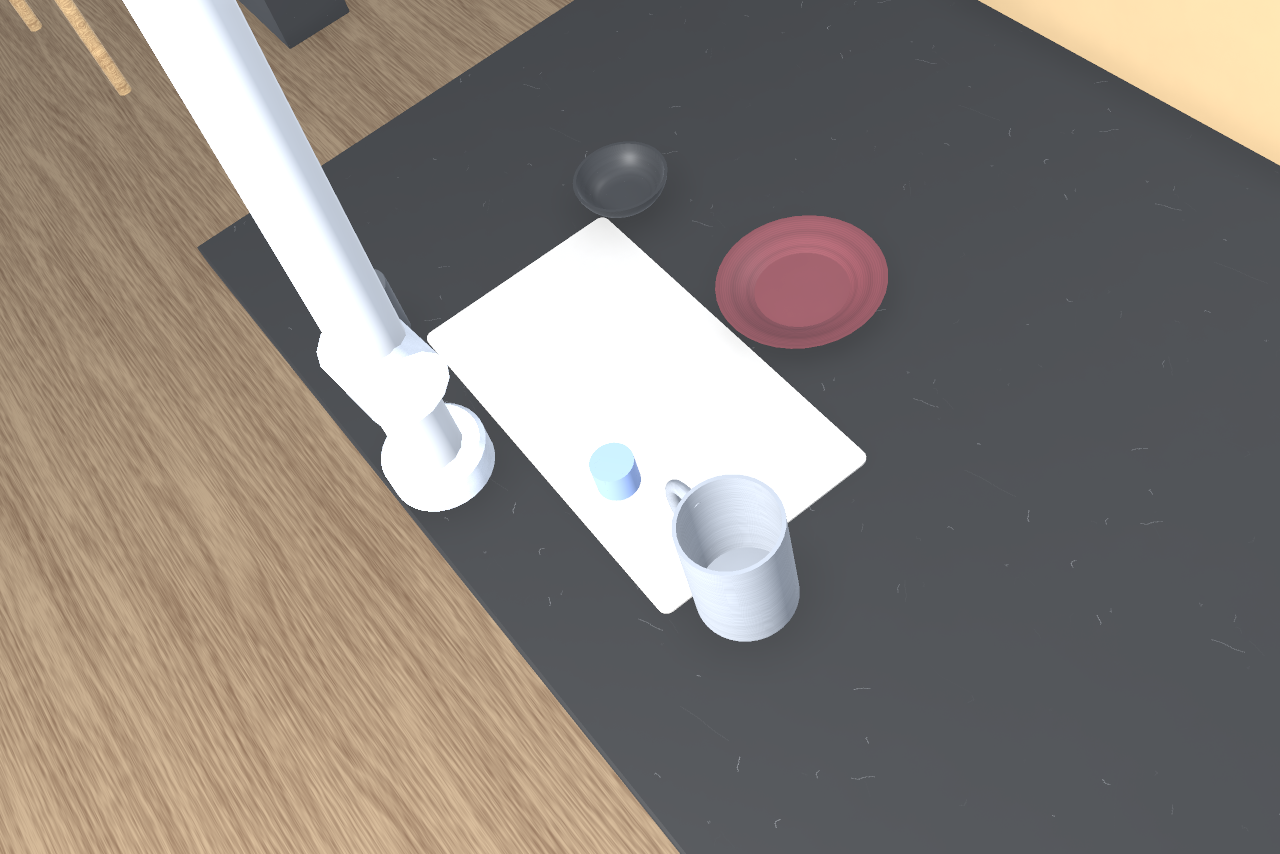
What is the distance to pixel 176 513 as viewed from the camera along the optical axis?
190.7 cm

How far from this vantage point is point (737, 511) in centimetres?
90.2

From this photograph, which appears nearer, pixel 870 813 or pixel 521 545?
pixel 870 813

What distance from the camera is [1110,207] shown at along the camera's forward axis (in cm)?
106.7

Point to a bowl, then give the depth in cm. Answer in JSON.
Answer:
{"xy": [620, 179], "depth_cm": 118.9}

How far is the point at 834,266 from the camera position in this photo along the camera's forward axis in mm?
1081

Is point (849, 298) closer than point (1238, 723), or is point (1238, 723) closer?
point (1238, 723)

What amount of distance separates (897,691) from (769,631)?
98 mm

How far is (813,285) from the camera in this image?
3.523 ft

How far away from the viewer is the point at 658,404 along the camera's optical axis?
104.0 centimetres

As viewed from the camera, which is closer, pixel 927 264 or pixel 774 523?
pixel 774 523

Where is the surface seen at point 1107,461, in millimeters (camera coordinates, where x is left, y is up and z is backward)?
(-349, -26, -936)

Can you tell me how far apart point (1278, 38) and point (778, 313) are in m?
0.443

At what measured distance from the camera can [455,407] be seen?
1036 millimetres

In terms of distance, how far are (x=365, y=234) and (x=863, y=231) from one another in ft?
1.581

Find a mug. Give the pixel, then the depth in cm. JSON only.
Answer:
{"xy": [735, 541], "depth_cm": 93.8}

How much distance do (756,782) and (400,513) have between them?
42.24 inches

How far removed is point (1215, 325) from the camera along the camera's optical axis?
983 millimetres

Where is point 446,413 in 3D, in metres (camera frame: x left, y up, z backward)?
(0.152, 0.011, -0.984)
